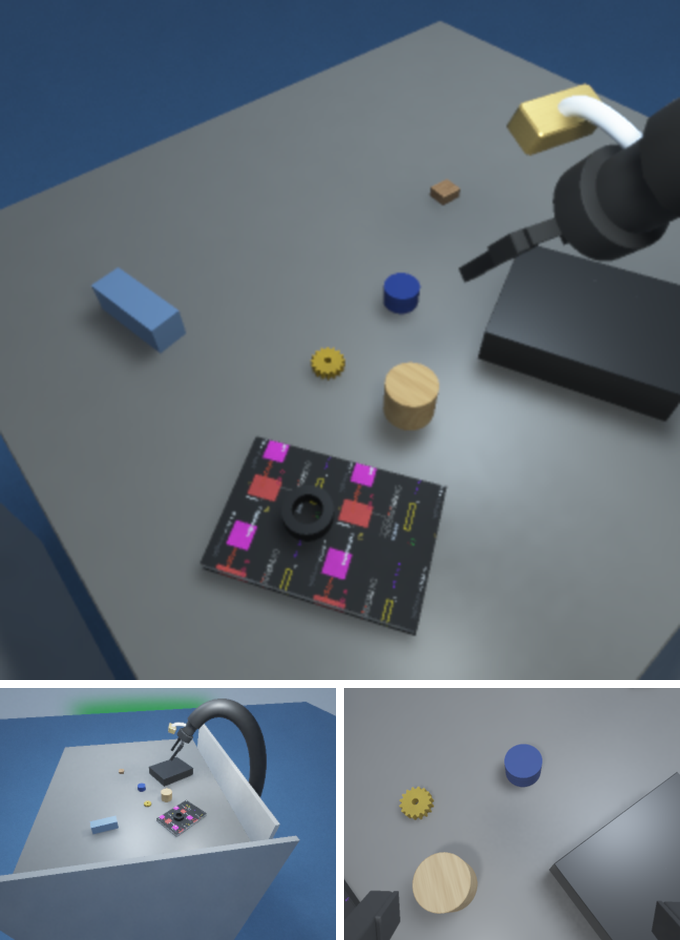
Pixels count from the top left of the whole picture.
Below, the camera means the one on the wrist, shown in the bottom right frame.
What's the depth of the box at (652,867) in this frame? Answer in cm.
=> About 29.5 cm
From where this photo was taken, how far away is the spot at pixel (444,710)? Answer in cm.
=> About 42.5 cm
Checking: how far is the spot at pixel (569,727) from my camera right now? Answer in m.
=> About 0.410 m
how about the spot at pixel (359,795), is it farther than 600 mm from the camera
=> No
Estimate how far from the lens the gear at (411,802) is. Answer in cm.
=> About 36.7 cm
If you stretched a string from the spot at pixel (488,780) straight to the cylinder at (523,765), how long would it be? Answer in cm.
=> About 5.7 cm
